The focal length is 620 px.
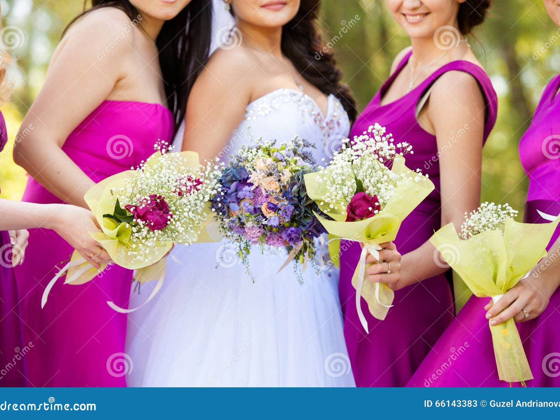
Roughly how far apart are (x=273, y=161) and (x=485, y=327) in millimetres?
1190

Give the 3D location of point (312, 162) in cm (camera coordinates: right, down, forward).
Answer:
(15, -22, 285)

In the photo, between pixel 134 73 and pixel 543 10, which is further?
pixel 543 10

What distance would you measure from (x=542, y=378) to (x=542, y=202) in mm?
807

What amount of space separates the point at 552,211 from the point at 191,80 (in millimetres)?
1979

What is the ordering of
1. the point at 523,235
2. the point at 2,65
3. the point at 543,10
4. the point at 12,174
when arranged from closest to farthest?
the point at 523,235, the point at 2,65, the point at 543,10, the point at 12,174

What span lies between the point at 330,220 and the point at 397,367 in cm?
93

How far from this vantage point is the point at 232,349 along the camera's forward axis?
296cm

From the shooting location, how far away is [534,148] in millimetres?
2919

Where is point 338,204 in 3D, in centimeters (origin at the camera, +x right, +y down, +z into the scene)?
(24, -2, 258)

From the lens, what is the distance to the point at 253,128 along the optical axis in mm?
3323

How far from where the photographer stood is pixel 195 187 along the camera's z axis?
275 centimetres

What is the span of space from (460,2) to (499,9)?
10.6 feet

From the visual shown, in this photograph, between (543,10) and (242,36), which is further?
(543,10)

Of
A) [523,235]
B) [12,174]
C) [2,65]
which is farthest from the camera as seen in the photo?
[12,174]

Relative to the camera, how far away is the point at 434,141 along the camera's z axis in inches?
126

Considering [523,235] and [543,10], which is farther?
[543,10]

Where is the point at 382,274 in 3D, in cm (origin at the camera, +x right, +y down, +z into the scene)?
(45, 28, 273)

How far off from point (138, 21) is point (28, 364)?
1.86 meters

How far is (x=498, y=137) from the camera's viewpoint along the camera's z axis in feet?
23.5

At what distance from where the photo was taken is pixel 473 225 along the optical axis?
2.63 metres

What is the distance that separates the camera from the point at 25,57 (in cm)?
752

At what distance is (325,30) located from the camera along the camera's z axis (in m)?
5.20
